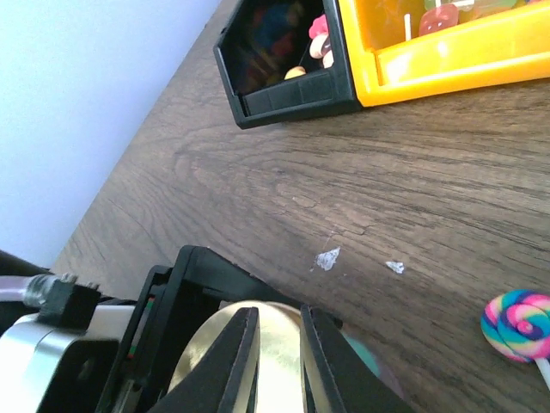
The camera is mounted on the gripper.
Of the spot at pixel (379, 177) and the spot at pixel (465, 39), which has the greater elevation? spot at pixel (465, 39)
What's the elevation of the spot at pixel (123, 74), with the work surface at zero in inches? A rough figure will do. 2
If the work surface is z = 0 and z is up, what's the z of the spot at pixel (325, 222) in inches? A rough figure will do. 0
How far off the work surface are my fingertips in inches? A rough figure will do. 3
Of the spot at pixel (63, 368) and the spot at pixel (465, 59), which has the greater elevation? spot at pixel (63, 368)
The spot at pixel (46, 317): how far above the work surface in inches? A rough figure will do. 5
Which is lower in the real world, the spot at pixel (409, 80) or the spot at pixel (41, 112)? spot at pixel (409, 80)
